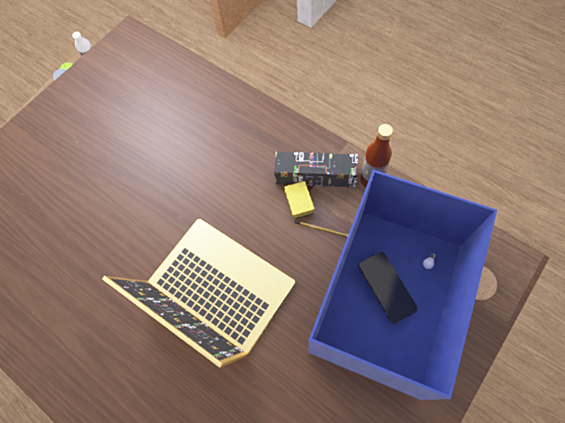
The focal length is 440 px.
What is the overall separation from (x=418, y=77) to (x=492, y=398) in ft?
5.301

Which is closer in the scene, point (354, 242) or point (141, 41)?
point (354, 242)

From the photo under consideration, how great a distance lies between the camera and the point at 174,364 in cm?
101.2

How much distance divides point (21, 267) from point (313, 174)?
2.574 ft

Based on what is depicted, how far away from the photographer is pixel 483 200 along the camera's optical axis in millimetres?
2094

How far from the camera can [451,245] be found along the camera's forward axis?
3.562 feet

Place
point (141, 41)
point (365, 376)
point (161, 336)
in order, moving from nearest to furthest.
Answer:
point (365, 376) → point (161, 336) → point (141, 41)

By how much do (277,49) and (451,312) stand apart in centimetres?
200.6

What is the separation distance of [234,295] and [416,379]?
451 millimetres

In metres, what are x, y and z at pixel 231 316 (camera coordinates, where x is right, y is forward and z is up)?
(-0.119, 1.035, -0.248)

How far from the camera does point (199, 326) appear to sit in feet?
3.181

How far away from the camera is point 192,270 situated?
1086mm

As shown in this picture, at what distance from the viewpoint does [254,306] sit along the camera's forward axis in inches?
41.04

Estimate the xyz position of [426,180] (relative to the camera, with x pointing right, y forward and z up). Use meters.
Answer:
(0.706, 2.152, 0.153)

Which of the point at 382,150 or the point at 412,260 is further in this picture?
the point at 412,260

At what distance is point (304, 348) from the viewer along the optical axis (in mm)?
1011

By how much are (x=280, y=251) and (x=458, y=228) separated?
0.425 meters

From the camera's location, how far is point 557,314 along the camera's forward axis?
1868mm

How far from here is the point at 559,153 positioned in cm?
217.1

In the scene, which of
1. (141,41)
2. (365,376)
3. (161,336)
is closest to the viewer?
(365,376)

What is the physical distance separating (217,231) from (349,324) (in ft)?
1.307

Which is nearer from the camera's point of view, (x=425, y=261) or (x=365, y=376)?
(x=365, y=376)

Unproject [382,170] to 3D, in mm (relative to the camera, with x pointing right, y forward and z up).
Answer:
(244, 1072, 100)
